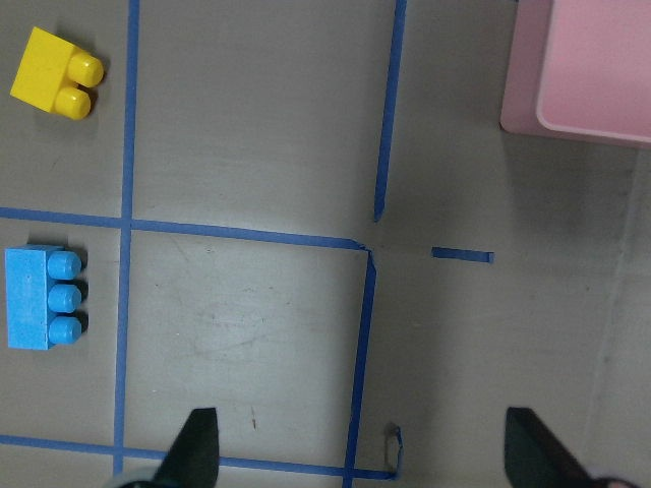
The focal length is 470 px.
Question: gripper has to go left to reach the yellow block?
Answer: Yes.

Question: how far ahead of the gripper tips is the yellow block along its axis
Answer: 10.4 inches along the approach axis.

